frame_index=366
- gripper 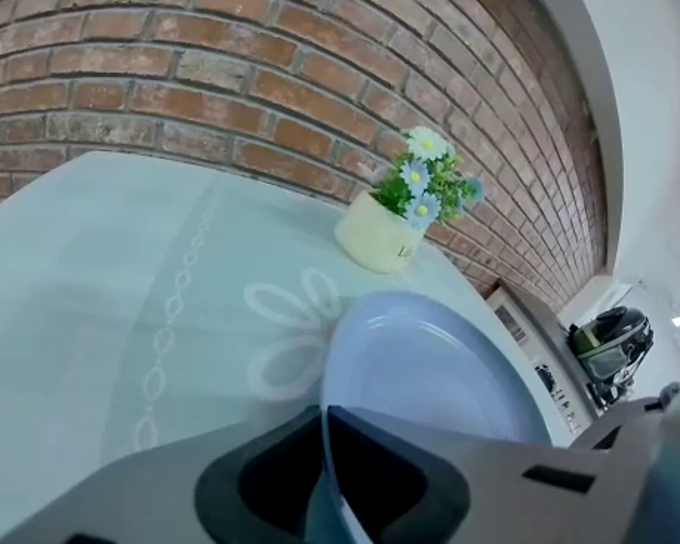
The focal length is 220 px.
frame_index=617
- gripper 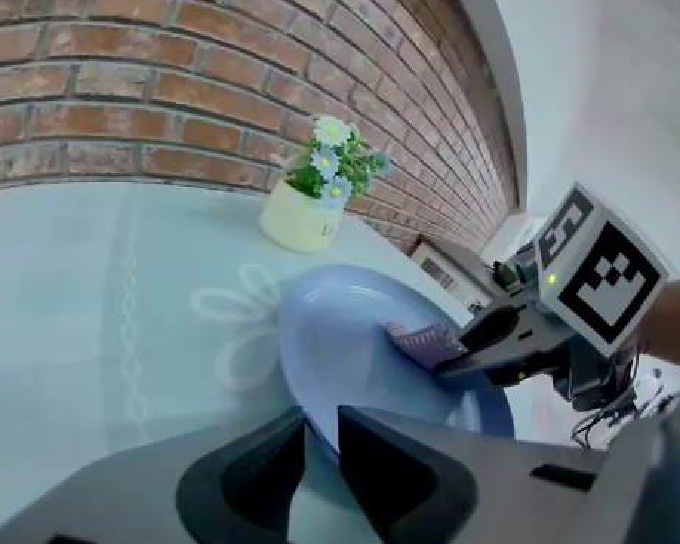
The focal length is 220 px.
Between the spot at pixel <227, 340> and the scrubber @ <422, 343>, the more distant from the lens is the scrubber @ <422, 343>.
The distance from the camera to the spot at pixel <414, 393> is 171 mm.
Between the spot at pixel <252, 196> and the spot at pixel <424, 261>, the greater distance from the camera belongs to the spot at pixel <424, 261>.
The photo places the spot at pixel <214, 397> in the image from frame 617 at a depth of 105 mm.
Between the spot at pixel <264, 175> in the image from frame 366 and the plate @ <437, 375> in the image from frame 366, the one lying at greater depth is the spot at pixel <264, 175> in the image from frame 366.
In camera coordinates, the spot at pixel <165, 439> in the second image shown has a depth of 74 mm.
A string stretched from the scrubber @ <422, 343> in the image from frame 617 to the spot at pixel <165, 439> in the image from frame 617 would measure 199 mm.
